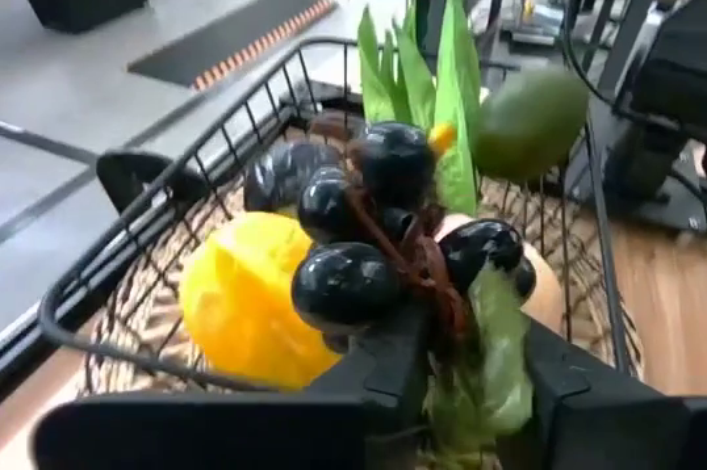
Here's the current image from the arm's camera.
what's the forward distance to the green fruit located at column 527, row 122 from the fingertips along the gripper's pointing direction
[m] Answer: Around 0.167 metres forward.
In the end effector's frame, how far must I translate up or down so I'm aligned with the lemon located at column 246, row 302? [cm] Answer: In the tool frame, the vertical correction needed to align with the lemon located at column 246, row 302 is 2.7 centimetres down.
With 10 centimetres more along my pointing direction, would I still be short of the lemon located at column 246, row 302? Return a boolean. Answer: False
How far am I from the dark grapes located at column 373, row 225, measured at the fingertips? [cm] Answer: Close to 3.1 centimetres.
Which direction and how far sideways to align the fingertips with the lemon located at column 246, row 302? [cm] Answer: Probably 7.9 centimetres to the left.
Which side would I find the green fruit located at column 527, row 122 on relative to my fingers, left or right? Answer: Hmm, right.
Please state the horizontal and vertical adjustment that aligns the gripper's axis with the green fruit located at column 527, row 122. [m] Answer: It's 0.055 metres to the right and 0.033 metres up in the gripper's frame.
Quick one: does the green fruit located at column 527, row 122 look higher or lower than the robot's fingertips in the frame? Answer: The green fruit located at column 527, row 122 is higher in the frame.
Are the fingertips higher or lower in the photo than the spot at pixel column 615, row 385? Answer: In the photo, the fingertips appear higher than the spot at pixel column 615, row 385.
